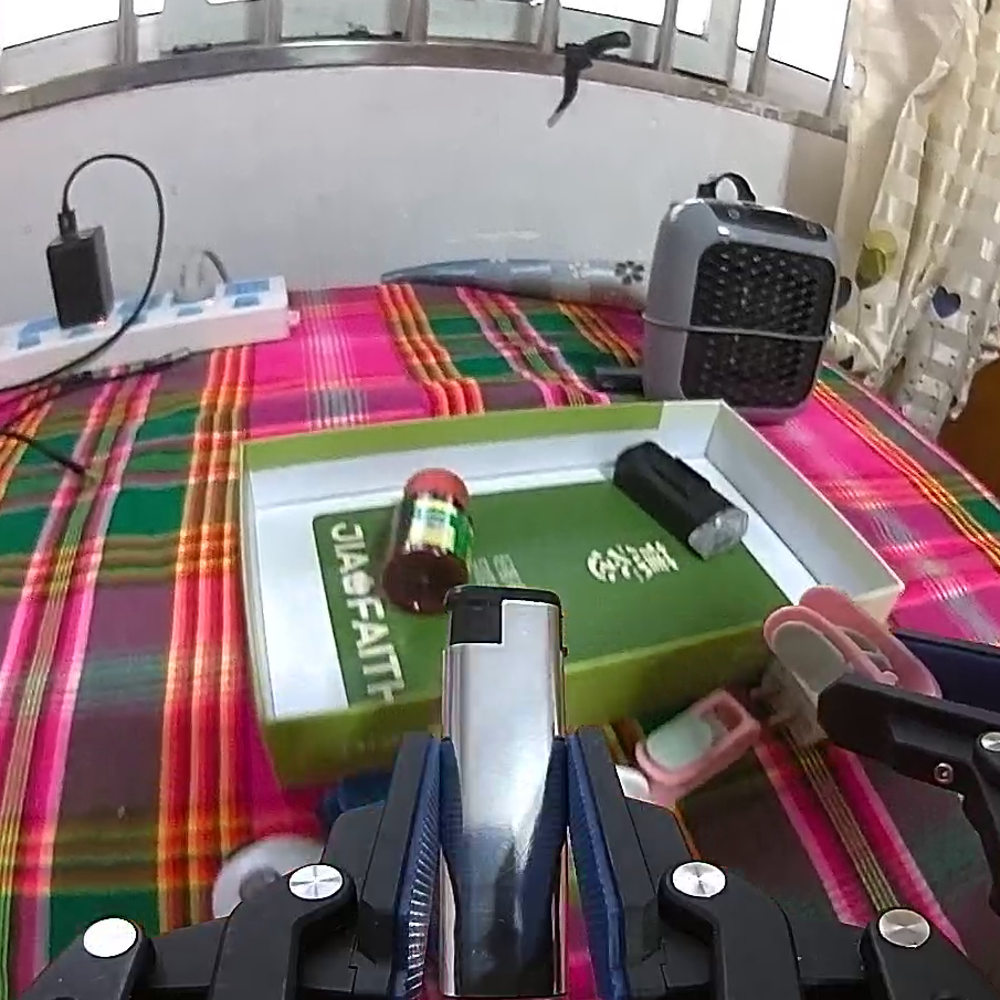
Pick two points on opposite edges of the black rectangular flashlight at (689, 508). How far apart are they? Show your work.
Physical span ≈ 6.8 cm
Edges: (623, 451), (734, 546)
Span in the image = √((734 − 623)² + (546 − 451)²) = 146 px
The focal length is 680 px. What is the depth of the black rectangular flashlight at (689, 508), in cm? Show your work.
Depth = focal length × physical span / span in the image = 680 × 6.8 / 146 = 31.7 cm
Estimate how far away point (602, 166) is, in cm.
63.9
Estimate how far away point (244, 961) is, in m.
0.062
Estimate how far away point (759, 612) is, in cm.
26.9
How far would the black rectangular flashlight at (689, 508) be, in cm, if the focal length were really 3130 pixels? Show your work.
Depth = focal length × physical span / span in the image = 3130 × 6.8 / 146 = 145.8 cm
